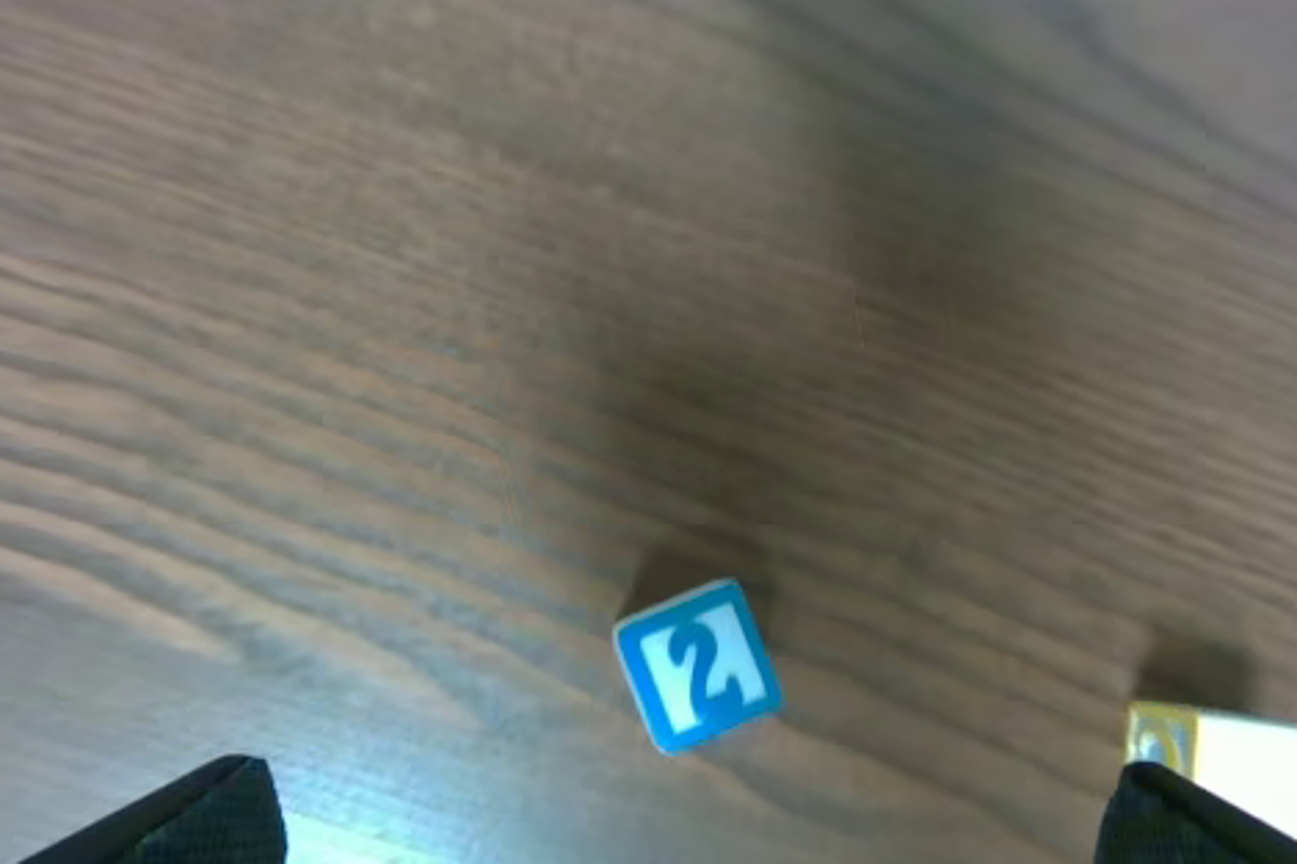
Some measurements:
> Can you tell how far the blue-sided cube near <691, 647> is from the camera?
Looks like 19.7 cm.
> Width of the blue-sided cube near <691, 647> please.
Just about 3.0 cm.
